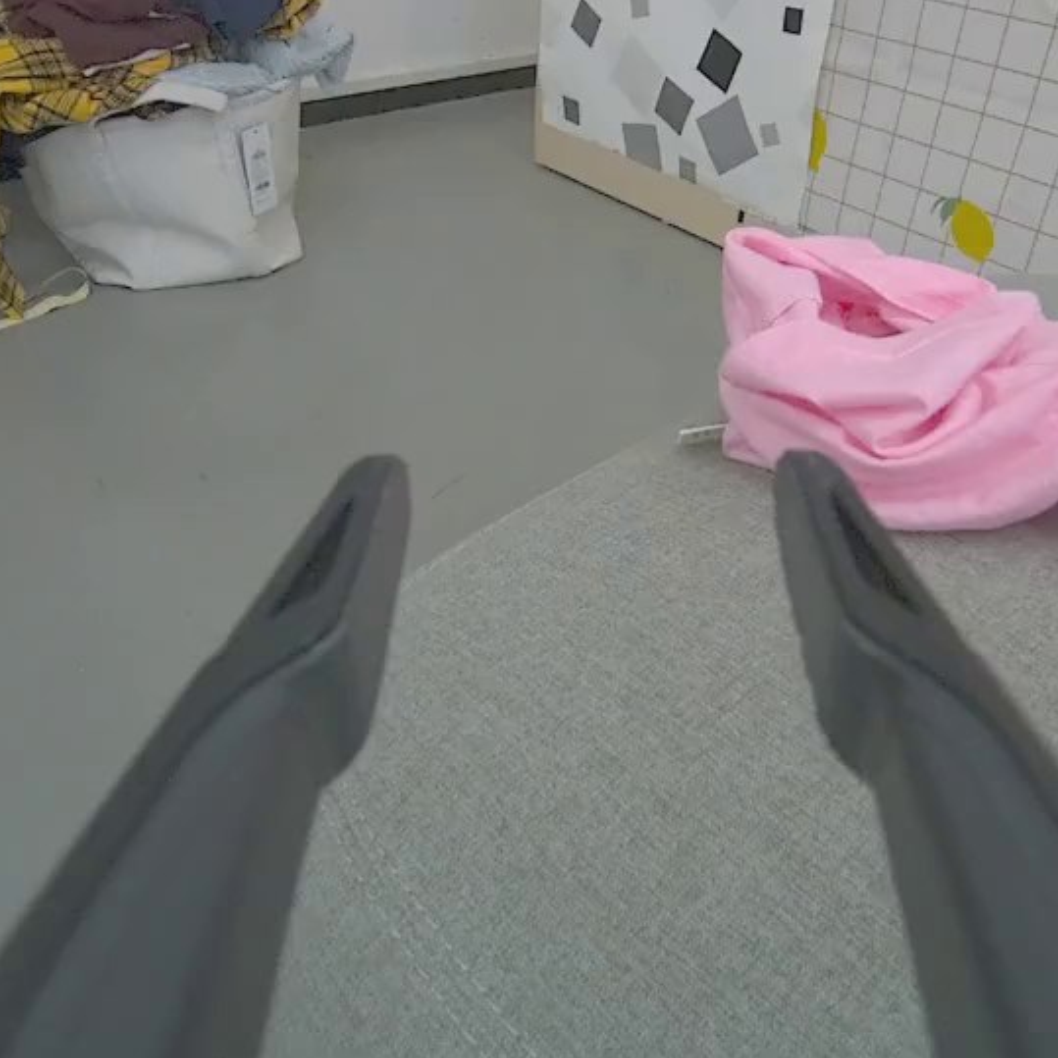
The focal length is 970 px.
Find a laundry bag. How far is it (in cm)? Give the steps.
Position in the image: (159, 193)
Opposite edges: (49, 224), (295, 174)
Apparent size = √((295 - 49)² + (224 - 174)²) = 251 px
True size ≈ 32.6 cm
Depth = focal length × true size / apparent size = 970 × 32.6 / 251 = 126.0 cm
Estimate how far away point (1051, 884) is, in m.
0.069
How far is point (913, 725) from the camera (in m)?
0.086
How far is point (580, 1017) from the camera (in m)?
0.214
